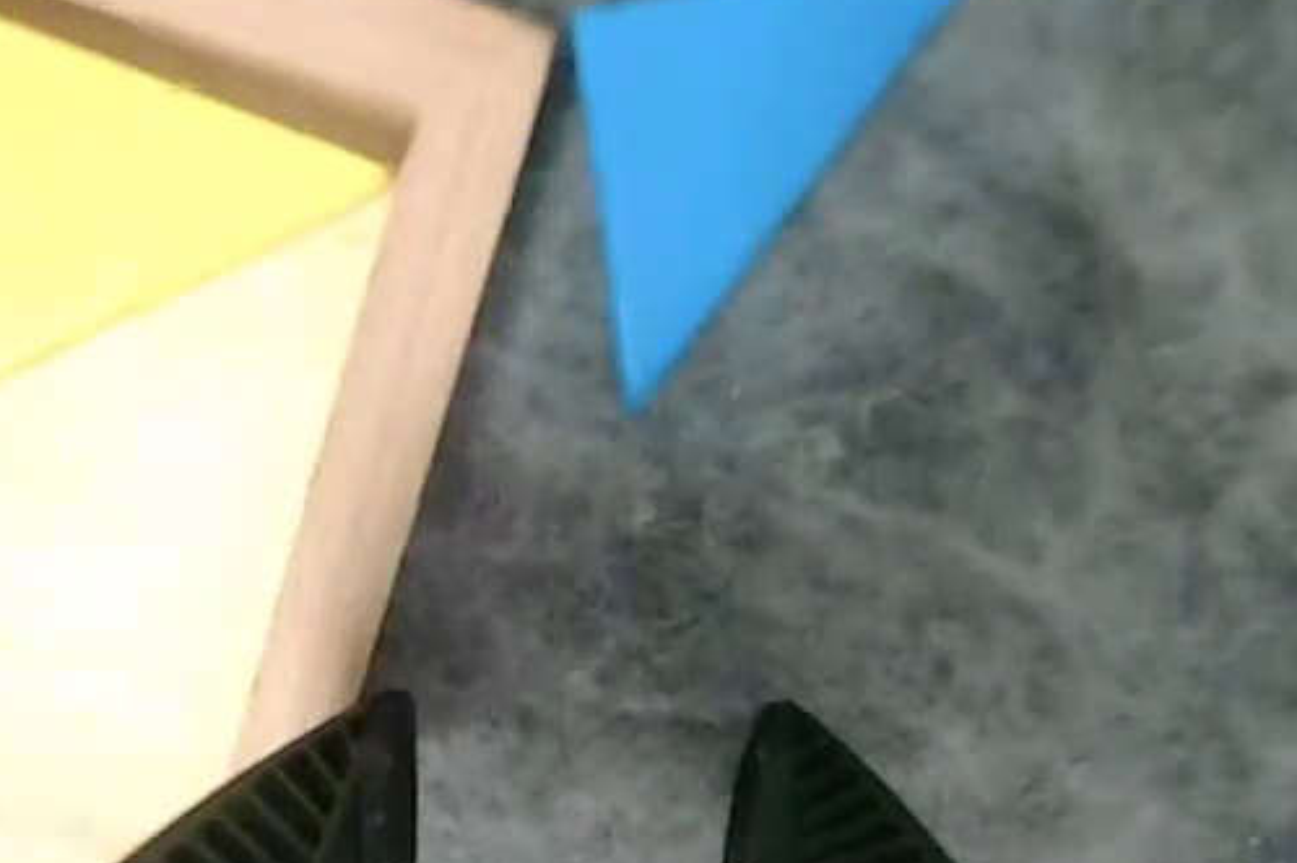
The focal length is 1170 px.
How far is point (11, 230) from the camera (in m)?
0.11
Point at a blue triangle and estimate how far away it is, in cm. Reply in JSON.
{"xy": [721, 89], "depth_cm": 9.9}
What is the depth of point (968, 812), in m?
0.13
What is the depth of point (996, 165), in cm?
10.9
